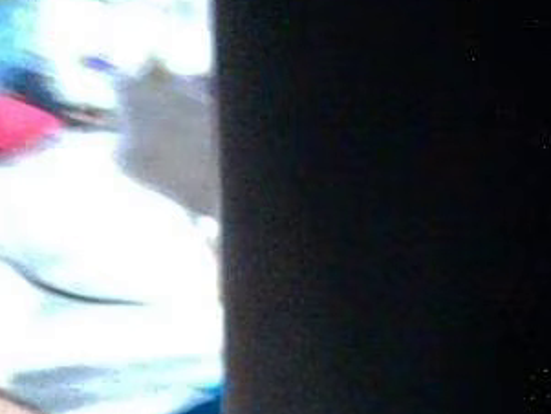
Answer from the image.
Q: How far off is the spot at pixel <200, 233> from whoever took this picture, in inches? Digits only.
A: 47.6
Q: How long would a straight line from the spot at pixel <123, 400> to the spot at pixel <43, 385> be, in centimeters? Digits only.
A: 10.9
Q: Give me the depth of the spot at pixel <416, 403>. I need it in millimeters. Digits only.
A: 59
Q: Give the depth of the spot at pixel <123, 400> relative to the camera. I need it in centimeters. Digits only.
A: 96.5
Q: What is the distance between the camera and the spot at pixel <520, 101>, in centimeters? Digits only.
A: 4.6
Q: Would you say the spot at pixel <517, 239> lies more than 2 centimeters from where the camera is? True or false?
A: True
